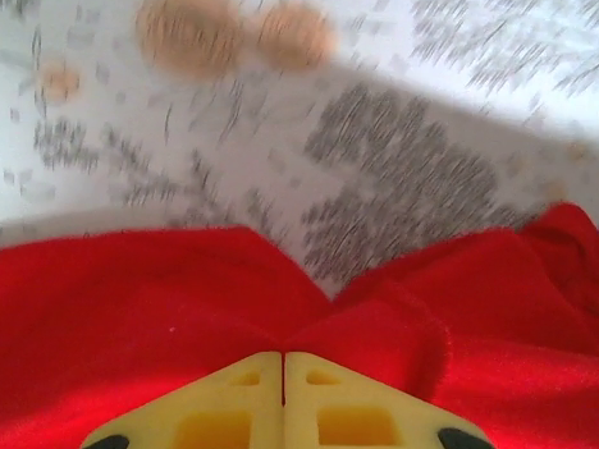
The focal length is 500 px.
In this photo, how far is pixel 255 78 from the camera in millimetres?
193

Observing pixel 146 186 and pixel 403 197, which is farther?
pixel 403 197

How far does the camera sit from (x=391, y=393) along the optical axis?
0.250 ft

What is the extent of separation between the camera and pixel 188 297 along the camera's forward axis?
6.74 inches

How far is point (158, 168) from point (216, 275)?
0.149 ft

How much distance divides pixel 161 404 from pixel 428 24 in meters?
0.199

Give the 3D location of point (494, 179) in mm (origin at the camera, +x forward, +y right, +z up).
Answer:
(227, 88, 20)

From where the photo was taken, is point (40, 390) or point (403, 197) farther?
point (403, 197)

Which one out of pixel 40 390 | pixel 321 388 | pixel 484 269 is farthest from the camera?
pixel 484 269

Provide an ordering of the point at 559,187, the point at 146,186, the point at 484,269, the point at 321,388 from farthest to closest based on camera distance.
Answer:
the point at 559,187 → the point at 484,269 → the point at 146,186 → the point at 321,388

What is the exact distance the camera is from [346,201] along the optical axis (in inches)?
8.09

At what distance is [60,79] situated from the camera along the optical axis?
17.1 cm

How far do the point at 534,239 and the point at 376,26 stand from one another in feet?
0.388

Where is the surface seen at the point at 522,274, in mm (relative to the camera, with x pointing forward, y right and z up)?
(212, 92, -20)

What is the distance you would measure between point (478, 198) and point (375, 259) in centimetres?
5.6

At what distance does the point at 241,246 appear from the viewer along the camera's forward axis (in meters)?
0.187

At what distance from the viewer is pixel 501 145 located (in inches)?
9.00

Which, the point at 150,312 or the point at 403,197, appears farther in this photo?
the point at 403,197

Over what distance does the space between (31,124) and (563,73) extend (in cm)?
23.5

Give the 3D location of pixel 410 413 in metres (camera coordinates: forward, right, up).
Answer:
(0.071, 0.015, -0.026)

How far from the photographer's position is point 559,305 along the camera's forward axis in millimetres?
212

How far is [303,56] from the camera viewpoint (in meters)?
0.199

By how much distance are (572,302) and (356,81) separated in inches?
5.31
